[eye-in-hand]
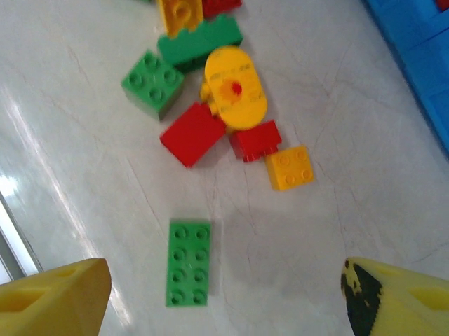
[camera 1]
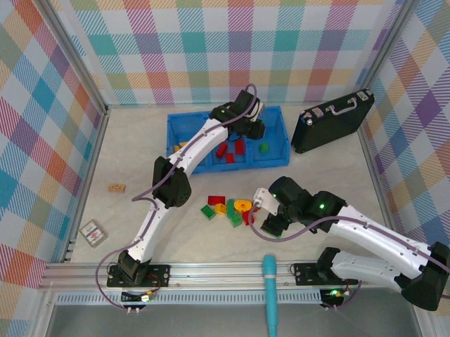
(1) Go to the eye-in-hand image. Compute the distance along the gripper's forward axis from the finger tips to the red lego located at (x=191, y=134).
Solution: approx. 12.2 cm
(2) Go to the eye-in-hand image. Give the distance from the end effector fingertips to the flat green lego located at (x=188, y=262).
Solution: approx. 12.2 cm
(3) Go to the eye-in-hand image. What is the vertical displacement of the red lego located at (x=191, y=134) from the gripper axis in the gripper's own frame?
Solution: up 0.7 cm
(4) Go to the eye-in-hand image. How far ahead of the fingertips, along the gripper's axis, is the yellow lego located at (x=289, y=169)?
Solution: approx. 13.3 cm
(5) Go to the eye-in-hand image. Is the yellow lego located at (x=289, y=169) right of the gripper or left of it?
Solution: right
